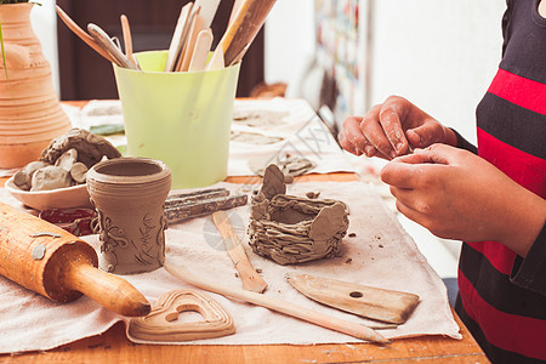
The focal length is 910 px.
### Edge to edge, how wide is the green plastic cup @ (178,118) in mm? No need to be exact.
The green plastic cup @ (178,118) is approximately 153 mm in width.

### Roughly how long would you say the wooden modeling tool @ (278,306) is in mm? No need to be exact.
The longest visible dimension of the wooden modeling tool @ (278,306) is 187 mm.

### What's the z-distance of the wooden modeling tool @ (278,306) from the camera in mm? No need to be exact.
Measured from the camera, the wooden modeling tool @ (278,306) is 737 mm away.

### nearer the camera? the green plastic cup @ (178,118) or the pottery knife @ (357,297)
Of the green plastic cup @ (178,118) and the pottery knife @ (357,297), the camera is closer to the pottery knife.

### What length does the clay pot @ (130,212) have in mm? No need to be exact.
At its longest, the clay pot @ (130,212) measures roughly 99 mm.

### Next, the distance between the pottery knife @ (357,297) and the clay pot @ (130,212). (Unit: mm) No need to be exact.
The distance of the pottery knife @ (357,297) from the clay pot @ (130,212) is about 204 mm.

